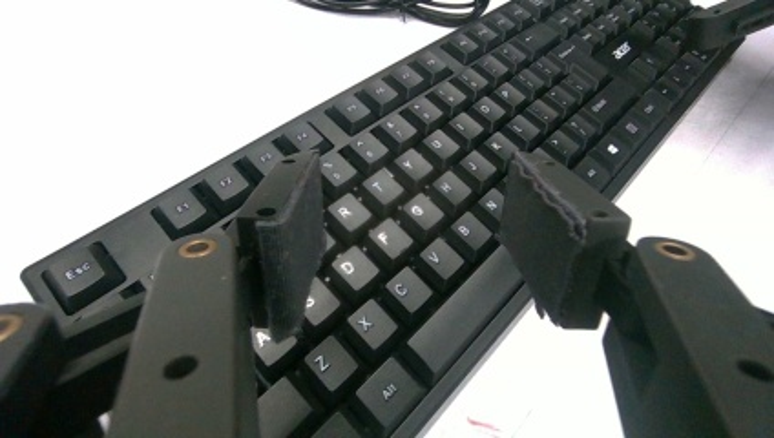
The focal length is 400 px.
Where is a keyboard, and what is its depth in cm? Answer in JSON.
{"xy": [564, 79], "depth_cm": 22.3}
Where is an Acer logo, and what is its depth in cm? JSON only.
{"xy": [625, 48], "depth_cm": 25.7}
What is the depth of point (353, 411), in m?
0.126
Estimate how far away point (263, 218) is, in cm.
8.0
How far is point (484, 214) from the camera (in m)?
0.169
